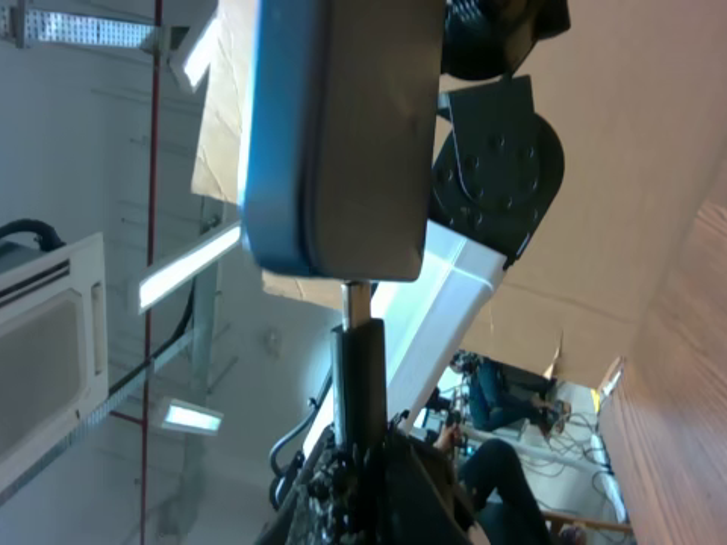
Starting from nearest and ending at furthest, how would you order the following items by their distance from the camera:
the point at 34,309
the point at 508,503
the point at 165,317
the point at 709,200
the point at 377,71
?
1. the point at 377,71
2. the point at 709,200
3. the point at 508,503
4. the point at 34,309
5. the point at 165,317

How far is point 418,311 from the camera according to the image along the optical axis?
257mm

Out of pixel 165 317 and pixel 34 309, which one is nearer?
pixel 34 309

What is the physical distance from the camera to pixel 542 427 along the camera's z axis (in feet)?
10.934

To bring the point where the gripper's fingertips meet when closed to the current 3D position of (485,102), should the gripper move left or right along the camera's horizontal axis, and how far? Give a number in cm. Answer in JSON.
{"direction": "right", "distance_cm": 5.1}

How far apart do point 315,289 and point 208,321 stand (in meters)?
3.857

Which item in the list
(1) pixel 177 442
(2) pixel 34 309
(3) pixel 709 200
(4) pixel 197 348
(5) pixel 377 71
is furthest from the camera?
(1) pixel 177 442

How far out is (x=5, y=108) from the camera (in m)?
2.672

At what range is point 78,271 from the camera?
2368 mm

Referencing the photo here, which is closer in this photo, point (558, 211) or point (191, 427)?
point (558, 211)

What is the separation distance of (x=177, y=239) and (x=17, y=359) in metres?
2.018

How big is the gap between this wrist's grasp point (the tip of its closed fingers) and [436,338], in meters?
0.170

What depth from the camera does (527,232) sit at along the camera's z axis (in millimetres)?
228

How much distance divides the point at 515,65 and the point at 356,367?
20.0 cm

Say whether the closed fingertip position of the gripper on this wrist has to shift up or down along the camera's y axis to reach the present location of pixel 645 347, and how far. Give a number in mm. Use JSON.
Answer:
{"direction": "down", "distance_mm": 83}

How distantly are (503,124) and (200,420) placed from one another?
4558 mm

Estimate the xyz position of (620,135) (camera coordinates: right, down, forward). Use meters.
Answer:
(0.380, -0.203, 0.711)

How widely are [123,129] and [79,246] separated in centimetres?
139.8

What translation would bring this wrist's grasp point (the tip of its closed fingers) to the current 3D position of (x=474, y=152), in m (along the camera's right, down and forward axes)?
(0.047, -0.088, 0.124)

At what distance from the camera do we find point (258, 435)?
4.896 m

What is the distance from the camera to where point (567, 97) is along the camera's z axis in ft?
2.342

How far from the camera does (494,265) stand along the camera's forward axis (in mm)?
237

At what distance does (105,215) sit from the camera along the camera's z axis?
3.464 metres

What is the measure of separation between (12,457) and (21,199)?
1.458 m

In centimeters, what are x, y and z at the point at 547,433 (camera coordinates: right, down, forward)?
(126.0, 110.3, 331.9)

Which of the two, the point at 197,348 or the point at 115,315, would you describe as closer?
the point at 115,315

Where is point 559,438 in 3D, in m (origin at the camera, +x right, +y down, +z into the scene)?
(1.352, 1.142, 3.338)
